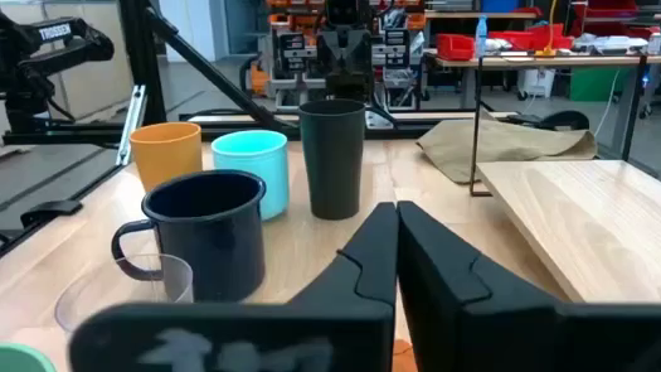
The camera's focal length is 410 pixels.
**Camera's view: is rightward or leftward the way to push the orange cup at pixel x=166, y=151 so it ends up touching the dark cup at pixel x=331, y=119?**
rightward

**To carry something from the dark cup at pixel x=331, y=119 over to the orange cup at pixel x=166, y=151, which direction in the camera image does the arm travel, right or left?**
left

